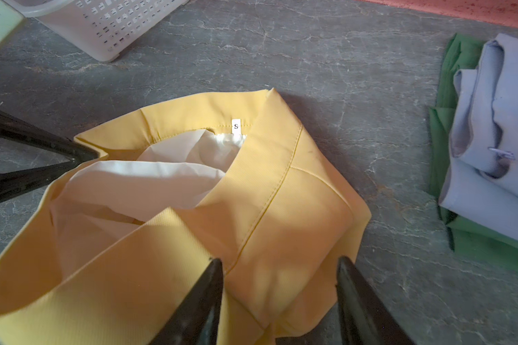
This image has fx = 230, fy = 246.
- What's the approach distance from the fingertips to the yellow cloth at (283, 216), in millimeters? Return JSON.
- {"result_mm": 46}
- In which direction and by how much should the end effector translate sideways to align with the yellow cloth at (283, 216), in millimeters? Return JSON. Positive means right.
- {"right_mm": 4}
